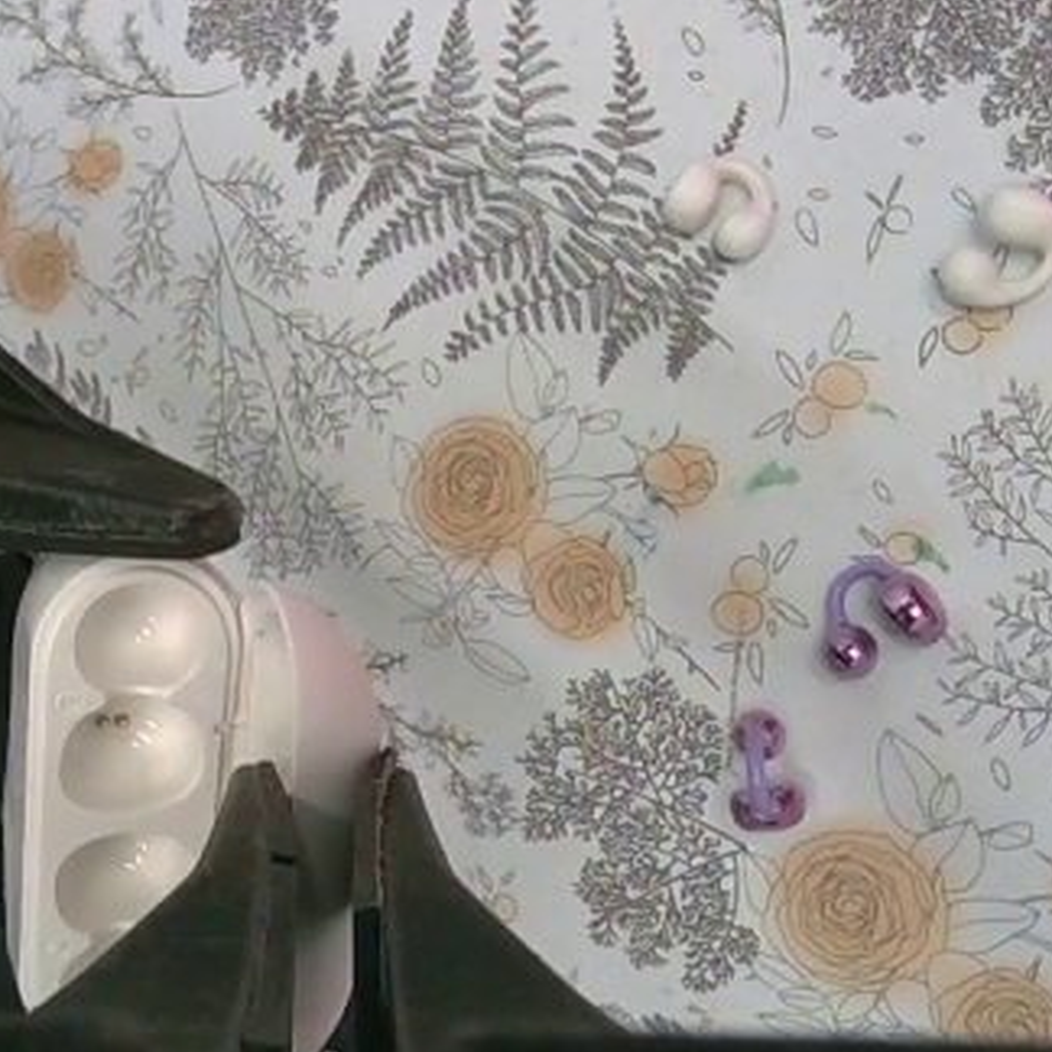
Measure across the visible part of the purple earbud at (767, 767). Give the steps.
Real size ≈ 2.9 cm
Endpoints: (767, 712), (767, 829)
Size in the image = 829 − 712 = 117 px
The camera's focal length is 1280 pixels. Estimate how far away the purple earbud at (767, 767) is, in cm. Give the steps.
Distance from the camera = focal length × real size / size in the image = 1280 × 2.9 / 117 = 31.7 cm
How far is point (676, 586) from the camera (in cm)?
33.1
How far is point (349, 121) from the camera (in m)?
0.38
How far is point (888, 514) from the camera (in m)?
0.31
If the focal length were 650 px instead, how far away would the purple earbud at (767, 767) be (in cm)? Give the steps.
Distance from the camera = focal length × real size / size in the image = 650 × 2.9 / 117 = 16.1 cm
